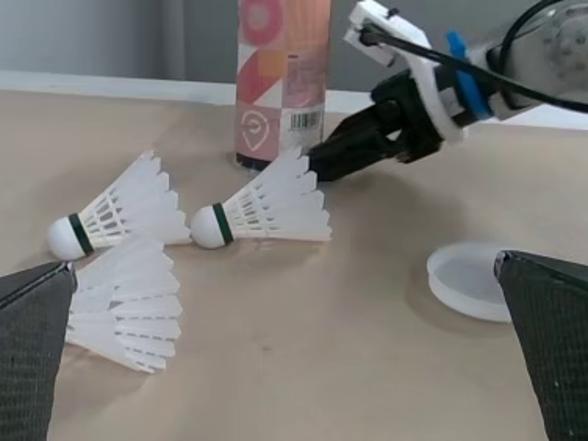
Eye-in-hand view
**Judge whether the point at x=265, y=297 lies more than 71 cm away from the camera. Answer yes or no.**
No

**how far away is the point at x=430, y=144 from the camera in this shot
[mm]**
445

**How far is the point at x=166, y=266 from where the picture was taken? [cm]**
31.2

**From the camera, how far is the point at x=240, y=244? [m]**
0.383

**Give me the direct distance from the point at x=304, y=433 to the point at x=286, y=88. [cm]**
29.3

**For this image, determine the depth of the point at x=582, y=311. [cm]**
8.1

